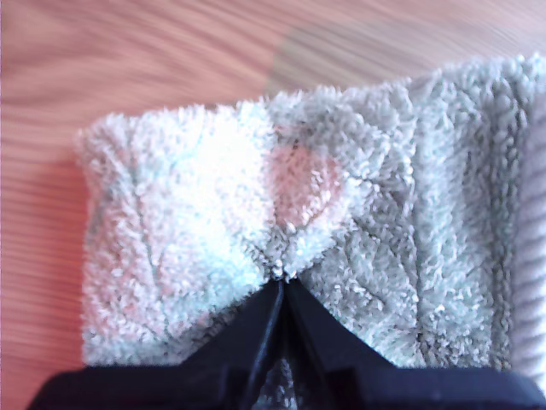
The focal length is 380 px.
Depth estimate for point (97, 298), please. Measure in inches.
4.3

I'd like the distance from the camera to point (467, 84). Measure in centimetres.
10.2

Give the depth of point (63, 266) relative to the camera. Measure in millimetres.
121

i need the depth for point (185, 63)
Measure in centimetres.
11.7

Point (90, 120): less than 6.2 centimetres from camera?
No.

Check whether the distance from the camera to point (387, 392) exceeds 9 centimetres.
No.

